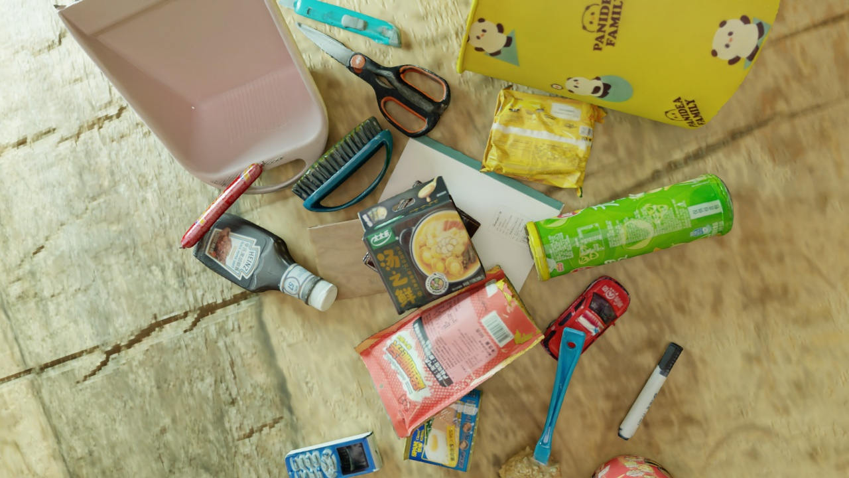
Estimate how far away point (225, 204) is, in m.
0.752
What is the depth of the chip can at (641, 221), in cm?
68.7
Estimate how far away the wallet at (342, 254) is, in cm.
76.9
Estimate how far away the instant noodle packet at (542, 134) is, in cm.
71.6
